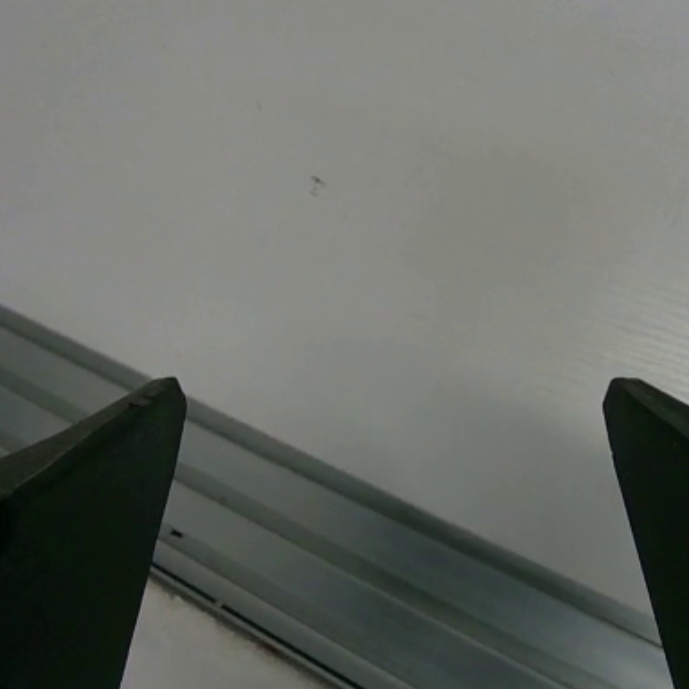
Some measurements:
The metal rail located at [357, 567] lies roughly 17.2 centimeters from the fingertips.
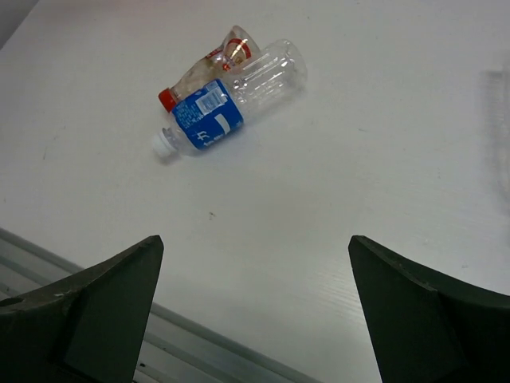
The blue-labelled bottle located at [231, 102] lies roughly 25.3 centimeters from the fingertips.
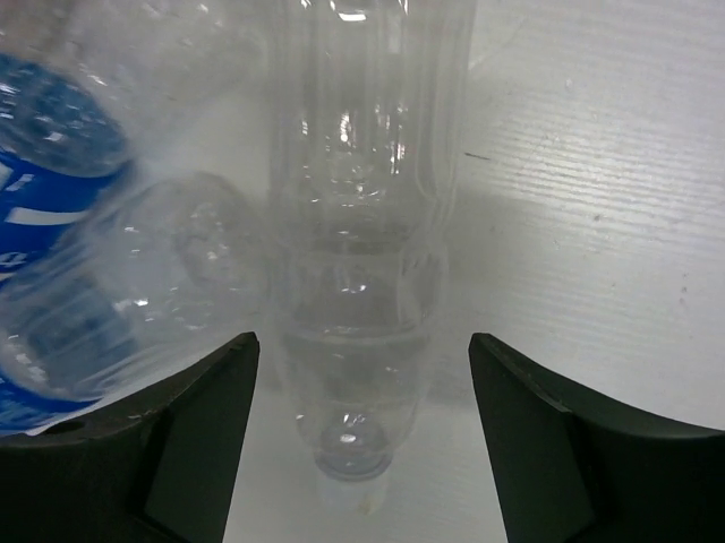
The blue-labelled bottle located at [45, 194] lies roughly 13.0 centimeters from the fingertips.
